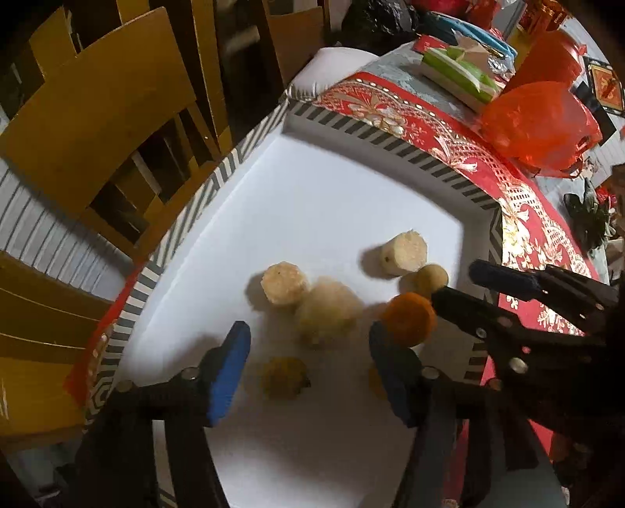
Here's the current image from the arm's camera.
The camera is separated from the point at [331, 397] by 14 centimeters.
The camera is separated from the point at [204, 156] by 59 centimeters.
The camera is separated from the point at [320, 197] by 19 centimeters.
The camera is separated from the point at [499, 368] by 7 centimeters.
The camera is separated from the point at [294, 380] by 12 centimeters.
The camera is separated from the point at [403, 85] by 29 centimeters.
